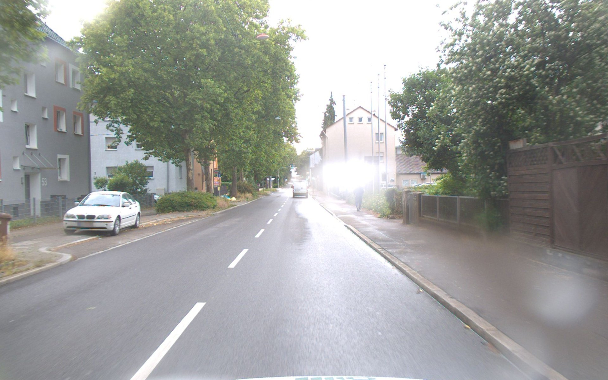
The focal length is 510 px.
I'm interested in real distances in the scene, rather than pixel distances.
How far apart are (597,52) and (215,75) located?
21.6 metres

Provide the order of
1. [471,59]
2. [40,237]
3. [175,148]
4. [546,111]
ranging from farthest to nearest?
1. [175,148]
2. [40,237]
3. [471,59]
4. [546,111]

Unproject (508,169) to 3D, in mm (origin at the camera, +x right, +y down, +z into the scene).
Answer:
(4203, -355, 10782)

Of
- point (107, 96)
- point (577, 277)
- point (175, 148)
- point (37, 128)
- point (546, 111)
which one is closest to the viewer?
point (577, 277)

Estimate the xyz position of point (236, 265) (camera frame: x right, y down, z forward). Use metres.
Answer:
(-1.42, 1.47, 10.01)

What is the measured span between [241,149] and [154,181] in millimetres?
8766

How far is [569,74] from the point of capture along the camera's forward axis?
409 inches

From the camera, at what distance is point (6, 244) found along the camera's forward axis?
30.2ft

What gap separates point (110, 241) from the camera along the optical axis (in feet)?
50.3

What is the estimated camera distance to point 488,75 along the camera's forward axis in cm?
1000

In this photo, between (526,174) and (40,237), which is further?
(40,237)

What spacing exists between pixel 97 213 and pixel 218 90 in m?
11.2

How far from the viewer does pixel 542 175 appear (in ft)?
30.9

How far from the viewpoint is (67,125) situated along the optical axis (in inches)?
1258

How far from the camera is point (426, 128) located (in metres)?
14.7

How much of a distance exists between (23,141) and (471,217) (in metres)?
23.6

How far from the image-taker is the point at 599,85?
9.74 metres

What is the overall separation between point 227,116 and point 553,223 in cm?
2862

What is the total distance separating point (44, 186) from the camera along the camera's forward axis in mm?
28972

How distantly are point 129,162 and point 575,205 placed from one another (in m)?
35.8

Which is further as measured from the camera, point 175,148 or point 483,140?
point 175,148

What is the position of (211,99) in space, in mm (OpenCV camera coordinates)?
(-5016, -4284, 26357)

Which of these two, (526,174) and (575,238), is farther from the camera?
(526,174)
